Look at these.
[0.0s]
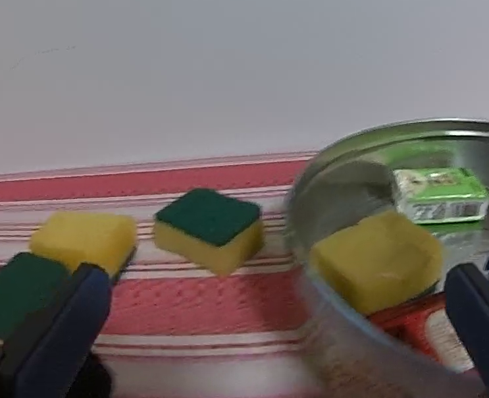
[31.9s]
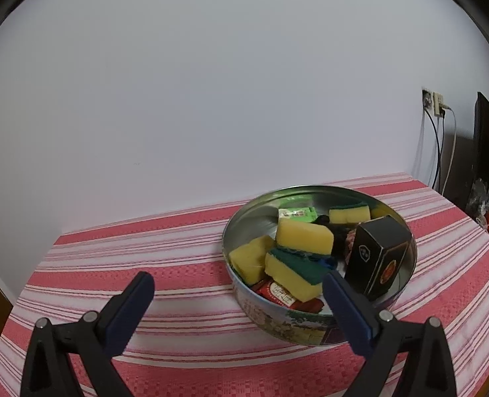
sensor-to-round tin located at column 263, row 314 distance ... 7 inches
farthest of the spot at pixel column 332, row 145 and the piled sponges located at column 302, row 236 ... The spot at pixel column 332, row 145
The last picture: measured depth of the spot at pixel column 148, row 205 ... 18 inches
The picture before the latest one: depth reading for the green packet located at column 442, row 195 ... 11 inches
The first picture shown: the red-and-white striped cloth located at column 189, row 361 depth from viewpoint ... 8 inches
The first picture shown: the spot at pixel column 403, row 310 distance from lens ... 7 inches
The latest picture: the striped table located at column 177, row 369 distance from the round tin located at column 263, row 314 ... 5 inches
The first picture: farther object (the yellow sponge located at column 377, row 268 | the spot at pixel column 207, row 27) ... The spot at pixel column 207, row 27
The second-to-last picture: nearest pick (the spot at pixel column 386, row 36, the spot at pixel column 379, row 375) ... The spot at pixel column 379, row 375
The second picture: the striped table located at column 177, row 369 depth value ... 6 inches
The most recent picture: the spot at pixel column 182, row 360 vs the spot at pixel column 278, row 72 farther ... The spot at pixel column 278, row 72
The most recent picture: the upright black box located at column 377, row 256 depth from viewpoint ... 7 inches
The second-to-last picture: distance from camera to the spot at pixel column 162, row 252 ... 12 inches
